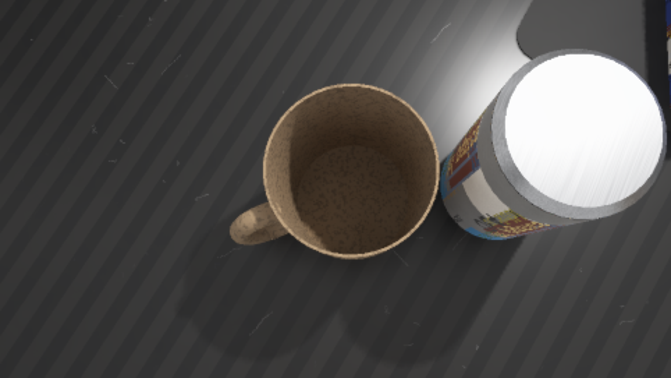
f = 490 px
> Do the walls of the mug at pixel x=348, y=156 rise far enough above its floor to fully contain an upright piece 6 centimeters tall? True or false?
True.
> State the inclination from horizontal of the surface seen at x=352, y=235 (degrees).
0°.
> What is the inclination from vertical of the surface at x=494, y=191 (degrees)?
0°.
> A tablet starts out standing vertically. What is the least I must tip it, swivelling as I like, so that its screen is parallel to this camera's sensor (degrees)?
80°.
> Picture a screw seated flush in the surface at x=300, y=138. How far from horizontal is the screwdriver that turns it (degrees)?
1°.
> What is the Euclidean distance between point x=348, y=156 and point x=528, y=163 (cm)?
14 centimeters.
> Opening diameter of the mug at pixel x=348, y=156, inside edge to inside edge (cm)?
7 centimeters.
